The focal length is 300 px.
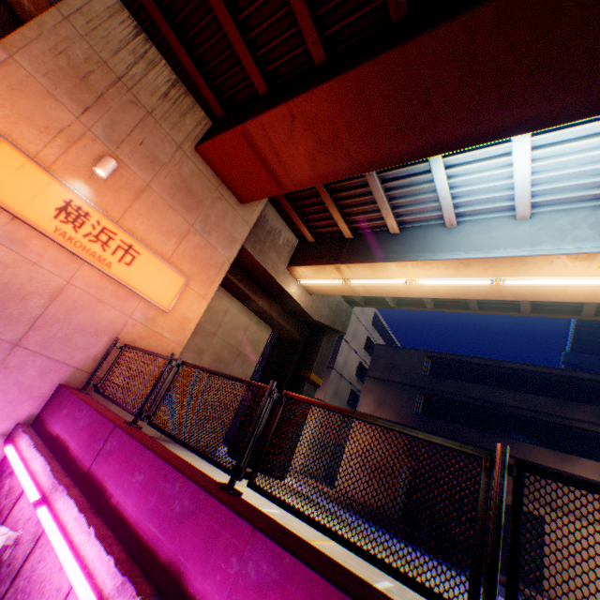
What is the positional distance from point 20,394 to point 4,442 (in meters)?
0.90

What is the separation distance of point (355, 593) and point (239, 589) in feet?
3.24

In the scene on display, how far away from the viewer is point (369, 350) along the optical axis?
35.4 metres

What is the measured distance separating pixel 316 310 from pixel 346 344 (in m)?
15.6

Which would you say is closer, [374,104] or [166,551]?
[166,551]

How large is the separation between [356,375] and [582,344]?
29.1 metres

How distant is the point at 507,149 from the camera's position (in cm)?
708

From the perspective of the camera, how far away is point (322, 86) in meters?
5.84

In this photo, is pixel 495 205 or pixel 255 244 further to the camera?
pixel 255 244

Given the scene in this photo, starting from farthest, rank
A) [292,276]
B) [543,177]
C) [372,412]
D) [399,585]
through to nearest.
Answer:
[372,412]
[292,276]
[543,177]
[399,585]

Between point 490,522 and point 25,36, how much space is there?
10033mm

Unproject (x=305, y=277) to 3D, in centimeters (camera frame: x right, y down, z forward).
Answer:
(22, -93, 1269)

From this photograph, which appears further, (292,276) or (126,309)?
(292,276)

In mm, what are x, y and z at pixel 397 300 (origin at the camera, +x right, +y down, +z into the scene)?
(4914, 24, 15047)

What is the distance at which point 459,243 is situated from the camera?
28.5 ft

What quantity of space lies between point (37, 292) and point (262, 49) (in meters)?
7.37

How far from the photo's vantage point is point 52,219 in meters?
6.07

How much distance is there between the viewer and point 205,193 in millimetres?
8891

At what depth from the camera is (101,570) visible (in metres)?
2.93

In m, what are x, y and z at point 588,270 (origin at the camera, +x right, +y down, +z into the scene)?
(6.92, -0.71, 7.20)

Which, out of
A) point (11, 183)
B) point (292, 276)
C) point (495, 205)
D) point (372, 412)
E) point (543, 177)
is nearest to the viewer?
point (11, 183)

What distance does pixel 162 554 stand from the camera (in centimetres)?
293

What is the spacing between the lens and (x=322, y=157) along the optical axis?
7207 mm
